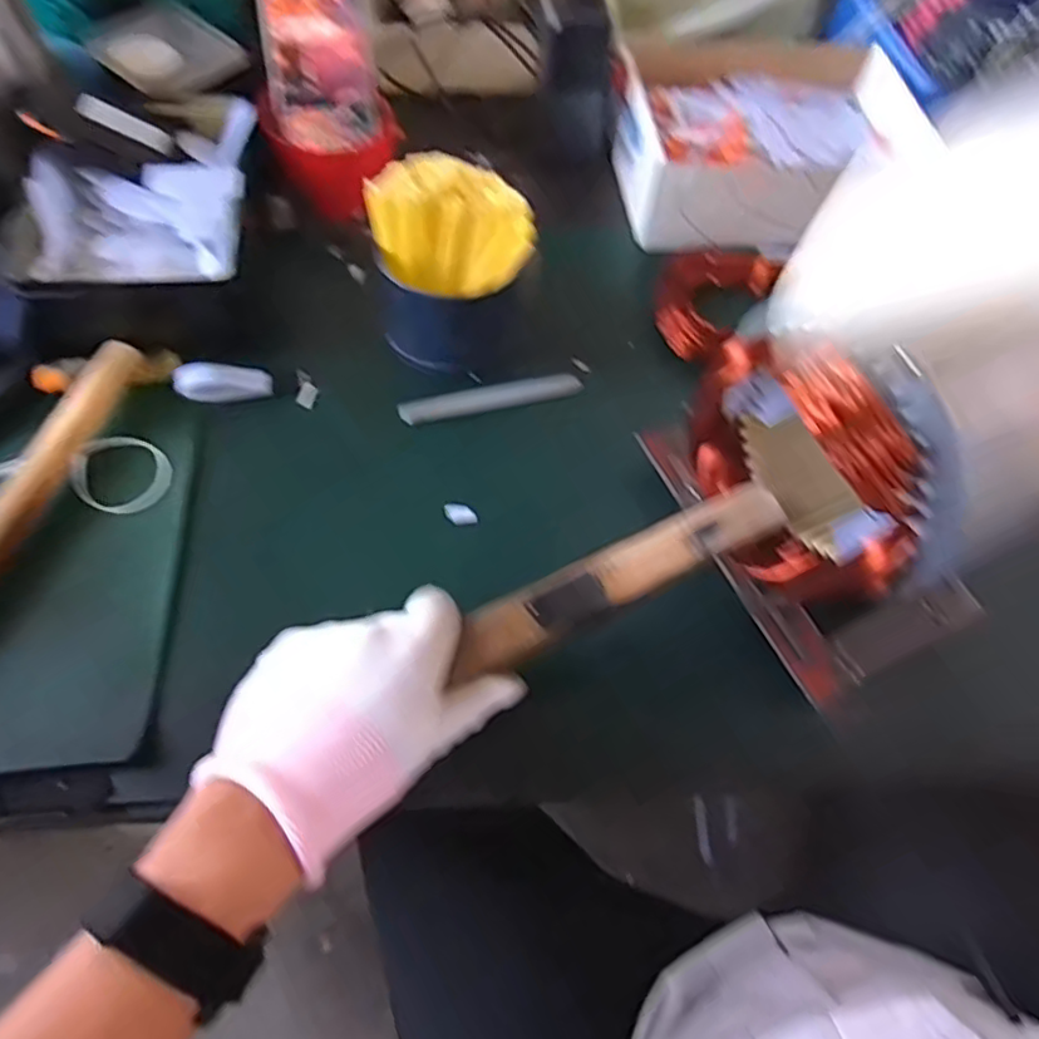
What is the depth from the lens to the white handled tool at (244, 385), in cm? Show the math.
Opposite edges: (171, 380), (318, 389)
Actual size across the line of sight ≈ 10.3 cm
Apparent size = √((318 − 171)² + (389 − 380)²) = 147 px
Focal length ≈ 730 px
Depth = focal length × actual size ÷ apparent size = 730 × 10.3 ÷ 147 = 51.1 cm
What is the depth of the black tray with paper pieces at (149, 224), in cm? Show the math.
Opposite edges: (204, 104), (204, 348)
Actual size across the line of sight ≈ 18.1 cm
Apparent size = 348 − 104 = 244 px
Depth = focal length × actual size ÷ apparent size = 730 × 18.1 ÷ 244 = 54.2 cm
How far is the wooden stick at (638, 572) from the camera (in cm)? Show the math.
Opposite edges: (454, 660), (775, 499)
Actual size across the line of sight ≈ 18.7 cm
Apparent size = √((775 − 454)² + (660 − 499)²) = 359 px
Depth = focal length × actual size ÷ apparent size = 730 × 18.7 ÷ 359 = 38.0 cm
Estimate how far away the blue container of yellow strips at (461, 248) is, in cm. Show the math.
Opposite edges: (447, 153), (447, 373)
Actual size across the line of sight ≈ 15.6 cm
Apparent size = 373 − 153 = 220 px
Depth = focal length × actual size ÷ apparent size = 730 × 15.6 ÷ 220 = 51.8 cm
